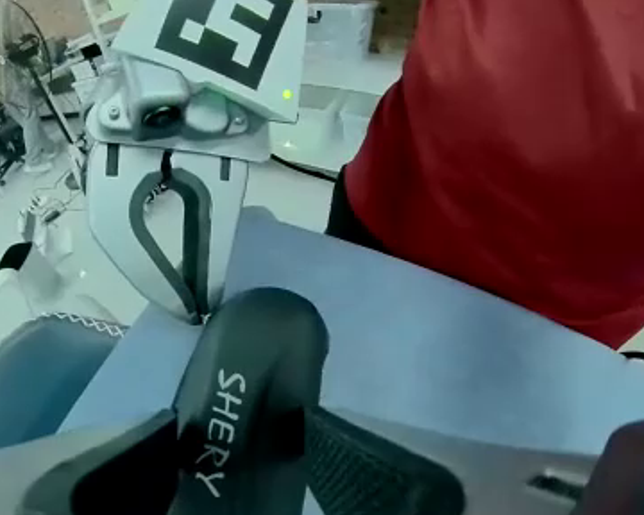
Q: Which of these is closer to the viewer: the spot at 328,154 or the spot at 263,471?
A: spot at 263,471
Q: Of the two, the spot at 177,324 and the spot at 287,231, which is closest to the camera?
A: spot at 177,324
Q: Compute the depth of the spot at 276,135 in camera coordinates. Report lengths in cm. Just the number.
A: 139.6
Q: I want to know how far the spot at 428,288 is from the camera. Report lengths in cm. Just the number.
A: 23.8
